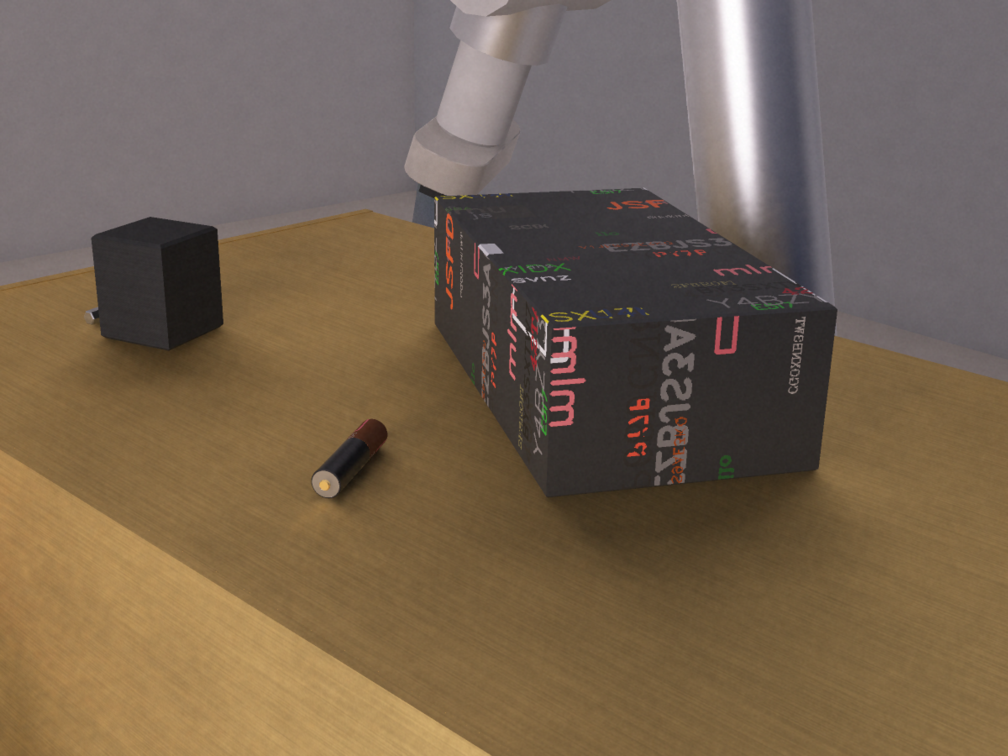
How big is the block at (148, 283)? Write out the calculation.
Actual size ≈ 5.2 cm
Edges: (96, 287), (220, 279)
Apparent size = √((220 - 96)² + (287 - 279)²) = 124 px
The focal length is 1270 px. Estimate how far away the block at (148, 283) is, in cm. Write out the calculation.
Depth = focal length · actual size / apparent size = 1270 · 5.2 / 124 = 53.3 cm
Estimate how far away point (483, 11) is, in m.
0.785
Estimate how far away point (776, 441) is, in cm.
43.1
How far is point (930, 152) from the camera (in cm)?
327.6
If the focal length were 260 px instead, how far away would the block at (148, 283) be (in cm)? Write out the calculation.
Depth = focal length · actual size / apparent size = 260 · 5.2 / 124 = 10.9 cm
